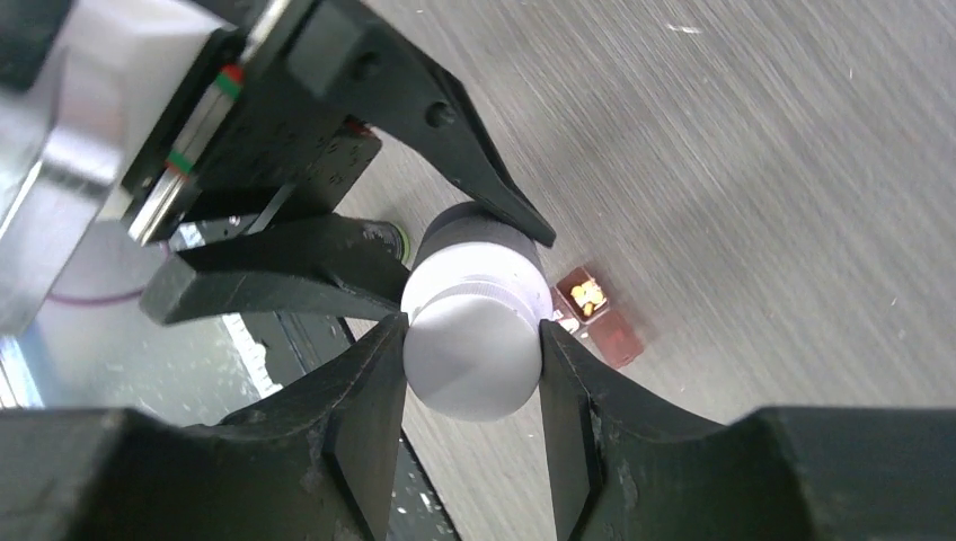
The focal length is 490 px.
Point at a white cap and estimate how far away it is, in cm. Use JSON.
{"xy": [476, 304], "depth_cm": 12.9}
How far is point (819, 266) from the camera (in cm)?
33.1
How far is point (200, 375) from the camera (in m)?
0.535
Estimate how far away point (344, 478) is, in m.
0.079
